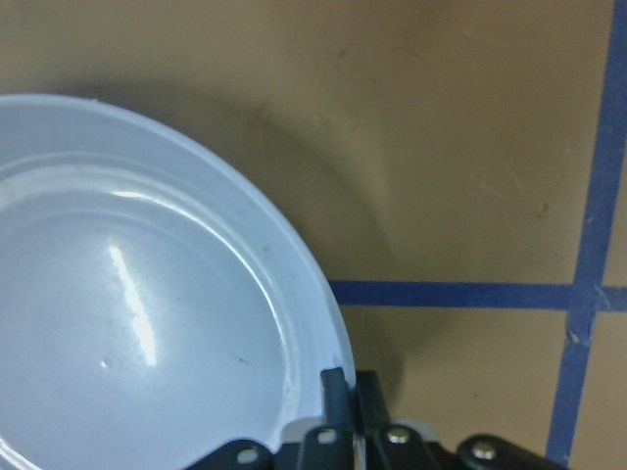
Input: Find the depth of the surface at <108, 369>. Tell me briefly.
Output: The surface at <108, 369> is at a depth of 18 cm.
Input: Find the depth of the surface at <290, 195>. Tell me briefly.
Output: The surface at <290, 195> is at a depth of 16 cm.
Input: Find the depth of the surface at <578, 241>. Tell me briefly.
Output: The surface at <578, 241> is at a depth of 16 cm.
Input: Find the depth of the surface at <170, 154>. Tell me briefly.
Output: The surface at <170, 154> is at a depth of 15 cm.
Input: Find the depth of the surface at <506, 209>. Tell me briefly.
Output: The surface at <506, 209> is at a depth of 16 cm.
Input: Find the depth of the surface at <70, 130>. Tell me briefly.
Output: The surface at <70, 130> is at a depth of 15 cm.
